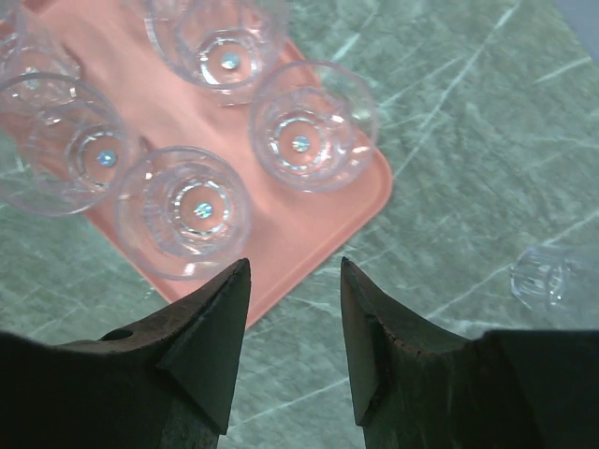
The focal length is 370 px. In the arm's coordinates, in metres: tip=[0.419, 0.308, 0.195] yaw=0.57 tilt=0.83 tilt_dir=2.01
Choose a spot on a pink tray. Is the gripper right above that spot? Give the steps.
Pink tray: pixel (298, 228)
Spot straight below the gripper: (275, 232)
Error right in the picture ≈ 0.021 m
Error up in the picture ≈ 0.003 m
Picture right, in the arm's axes = (cos(yaw), sin(yaw)) = (cos(0.57), sin(0.57)) = (0.842, 0.540)
Picture up, in the arm's axes = (-sin(yaw), cos(yaw)) = (-0.540, 0.842)
Move = error right × picture right + error up × picture up = 0.021 × (0.842, 0.540) + 0.003 × (-0.540, 0.842) = (0.016, 0.014) m
Goal = tip + move = (0.419, 0.308) + (0.016, 0.014) = (0.435, 0.322) m
Distance to move = √(0.016² + 0.014²) = 0.021 m
Lined up (within 0.02 m)? 0.021 ≥ 0.02, so no
